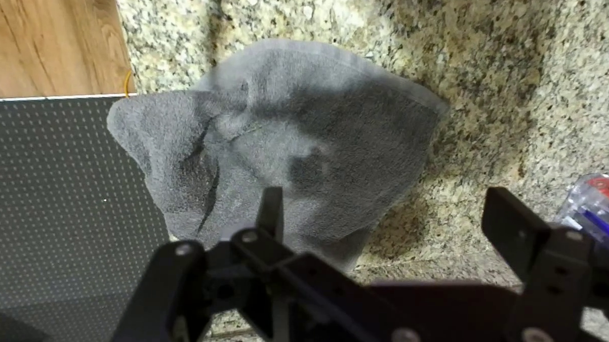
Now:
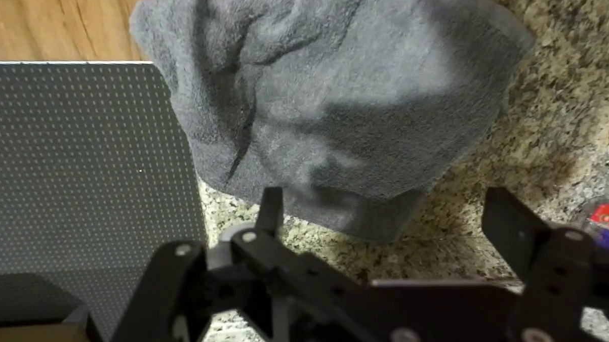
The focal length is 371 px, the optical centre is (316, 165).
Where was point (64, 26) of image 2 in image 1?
[20, 64]
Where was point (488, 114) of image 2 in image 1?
[415, 169]
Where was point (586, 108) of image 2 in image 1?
[497, 153]
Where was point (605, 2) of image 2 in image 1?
[500, 75]
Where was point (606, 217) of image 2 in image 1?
hidden
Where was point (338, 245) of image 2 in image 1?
hidden
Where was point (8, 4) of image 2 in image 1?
out of view
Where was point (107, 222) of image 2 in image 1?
[72, 253]
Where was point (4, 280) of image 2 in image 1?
out of view
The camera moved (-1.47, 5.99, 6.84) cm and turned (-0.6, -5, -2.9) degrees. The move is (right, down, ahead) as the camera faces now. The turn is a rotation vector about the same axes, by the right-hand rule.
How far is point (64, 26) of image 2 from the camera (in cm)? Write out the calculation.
In image 1: (20, 64)
Lens distortion: small
With the camera's turn undone = (20, 64) rotated by (0.6, 5, 2.9) degrees = (74, 53)
Disparity in y = 53 − 26 = 27 px
Pixels from centre = 53 − 165 = -112 px
Depth = (focal length × move down − pixels from centre × move ahead) / disparity = (371 × 5.99 − (-112) × 6.84) / 27 = (2222.29 − (-766.08)) / 27 = 2988.37 / 27 = 110.7 cm
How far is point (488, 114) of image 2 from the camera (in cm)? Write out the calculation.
In image 1: (415, 169)
Lens distortion: small
With the camera's turn undone = (415, 169) rotated by (0.6, 5, 2.9) degrees = (450, 171)
Disparity in y = 171 − 114 = 57 px
Pixels from centre = 171 − 165 = 6 px
Depth = (focal length × move down − pixels from centre × move ahead) / disparity = (371 × 5.99 − 6 × 6.84) / 57 = (2222.29 − 41.04) / 57 = 2181.25 / 57 = 38.3 cm
